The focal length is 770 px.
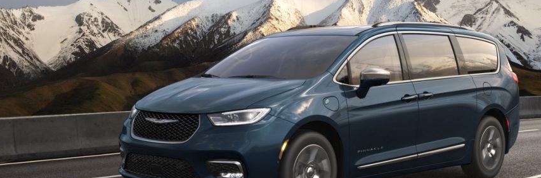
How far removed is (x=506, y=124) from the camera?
29.6 ft

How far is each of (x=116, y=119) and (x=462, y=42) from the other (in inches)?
290

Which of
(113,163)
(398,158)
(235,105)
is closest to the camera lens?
(235,105)

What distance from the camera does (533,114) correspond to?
82.9 ft

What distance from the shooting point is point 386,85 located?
7313mm

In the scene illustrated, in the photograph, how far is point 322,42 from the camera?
755 cm

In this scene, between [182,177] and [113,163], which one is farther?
[113,163]

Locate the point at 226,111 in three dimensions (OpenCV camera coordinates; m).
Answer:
(-0.36, 0.18, 6.25)

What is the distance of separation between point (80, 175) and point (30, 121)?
3208 millimetres

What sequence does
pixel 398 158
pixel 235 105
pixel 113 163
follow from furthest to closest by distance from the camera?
pixel 113 163 → pixel 398 158 → pixel 235 105

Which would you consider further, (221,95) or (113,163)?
(113,163)

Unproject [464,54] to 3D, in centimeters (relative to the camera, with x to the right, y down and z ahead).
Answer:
(214, -37, 865)

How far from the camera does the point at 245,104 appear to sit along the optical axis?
628cm

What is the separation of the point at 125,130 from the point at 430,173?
4.13m

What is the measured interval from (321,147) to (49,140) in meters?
7.53

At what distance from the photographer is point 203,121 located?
6.29 metres

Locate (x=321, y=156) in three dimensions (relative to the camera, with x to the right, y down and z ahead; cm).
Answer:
(44, 58, 667)

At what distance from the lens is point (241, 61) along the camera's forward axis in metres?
7.85

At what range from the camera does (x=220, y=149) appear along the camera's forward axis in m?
6.19

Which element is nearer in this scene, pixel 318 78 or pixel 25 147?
pixel 318 78

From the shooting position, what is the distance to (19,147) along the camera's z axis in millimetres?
12466

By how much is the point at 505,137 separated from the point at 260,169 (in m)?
3.96

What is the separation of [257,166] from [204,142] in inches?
18.4
